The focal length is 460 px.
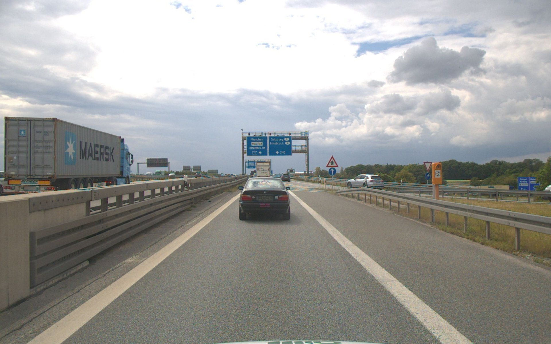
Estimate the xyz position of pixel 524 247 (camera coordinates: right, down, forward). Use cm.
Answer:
(521, 160, 988)

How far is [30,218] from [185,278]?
7.29 ft

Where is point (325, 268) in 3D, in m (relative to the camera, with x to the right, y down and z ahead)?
(0.72, 1.53, 7.45)

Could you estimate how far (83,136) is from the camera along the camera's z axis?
2693cm

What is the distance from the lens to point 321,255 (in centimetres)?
854

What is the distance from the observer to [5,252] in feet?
16.5

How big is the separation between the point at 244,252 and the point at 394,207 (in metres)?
14.0

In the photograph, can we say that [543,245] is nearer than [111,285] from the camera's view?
No

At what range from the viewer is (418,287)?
6163mm

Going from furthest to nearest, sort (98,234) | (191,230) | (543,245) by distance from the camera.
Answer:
(191,230) → (543,245) → (98,234)

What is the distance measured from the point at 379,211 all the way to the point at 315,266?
38.1ft

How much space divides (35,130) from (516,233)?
20.5 meters

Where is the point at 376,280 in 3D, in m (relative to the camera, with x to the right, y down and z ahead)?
(1.38, 1.52, 6.65)

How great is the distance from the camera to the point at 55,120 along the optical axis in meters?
23.0

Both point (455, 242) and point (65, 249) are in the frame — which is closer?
point (65, 249)

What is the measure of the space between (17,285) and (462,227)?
38.0ft

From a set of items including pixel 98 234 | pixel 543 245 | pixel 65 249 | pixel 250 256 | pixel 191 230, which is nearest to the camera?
pixel 65 249

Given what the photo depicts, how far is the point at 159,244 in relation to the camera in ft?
32.1

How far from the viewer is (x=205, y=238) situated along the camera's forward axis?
10.7 metres

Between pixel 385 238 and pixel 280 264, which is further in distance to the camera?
pixel 385 238

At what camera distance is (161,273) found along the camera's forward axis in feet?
23.6

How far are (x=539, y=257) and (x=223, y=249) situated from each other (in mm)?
5843

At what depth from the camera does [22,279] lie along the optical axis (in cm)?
537
